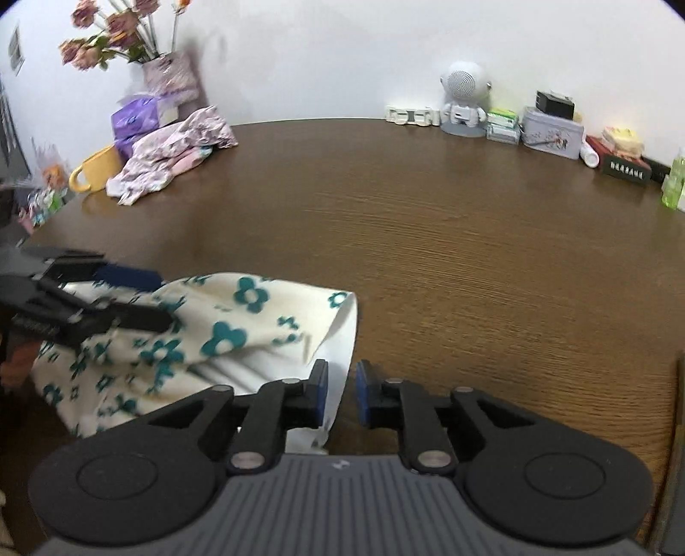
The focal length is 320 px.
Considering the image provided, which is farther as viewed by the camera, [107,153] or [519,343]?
[107,153]

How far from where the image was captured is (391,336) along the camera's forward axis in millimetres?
197

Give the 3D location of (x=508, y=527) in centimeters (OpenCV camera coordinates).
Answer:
(2.6, 3.7, 3.5)

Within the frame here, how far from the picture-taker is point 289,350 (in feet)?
0.582

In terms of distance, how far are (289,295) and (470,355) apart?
119mm

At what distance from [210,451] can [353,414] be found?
0.108 metres

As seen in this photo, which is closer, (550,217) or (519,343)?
(519,343)

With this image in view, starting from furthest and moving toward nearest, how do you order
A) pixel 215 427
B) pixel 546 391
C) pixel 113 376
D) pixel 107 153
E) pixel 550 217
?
1. pixel 107 153
2. pixel 550 217
3. pixel 113 376
4. pixel 546 391
5. pixel 215 427

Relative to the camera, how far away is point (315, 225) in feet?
0.978

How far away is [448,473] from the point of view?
0.052 meters

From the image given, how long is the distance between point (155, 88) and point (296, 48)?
0.355 metres

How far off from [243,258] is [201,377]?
130 millimetres

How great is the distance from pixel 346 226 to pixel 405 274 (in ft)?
0.278

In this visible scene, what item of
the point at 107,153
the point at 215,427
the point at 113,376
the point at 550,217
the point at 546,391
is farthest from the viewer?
the point at 107,153

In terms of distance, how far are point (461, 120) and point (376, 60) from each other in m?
0.204

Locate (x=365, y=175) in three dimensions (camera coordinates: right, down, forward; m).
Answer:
(0.028, -0.137, 0.367)

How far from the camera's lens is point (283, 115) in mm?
651

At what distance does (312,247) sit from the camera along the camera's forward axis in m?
0.272

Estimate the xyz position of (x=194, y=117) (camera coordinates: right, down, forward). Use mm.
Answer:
(-300, -349, 531)

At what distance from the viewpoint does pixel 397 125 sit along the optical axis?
0.526 metres

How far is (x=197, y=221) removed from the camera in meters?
0.336

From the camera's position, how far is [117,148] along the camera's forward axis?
1.810 feet

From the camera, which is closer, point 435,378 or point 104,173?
point 435,378
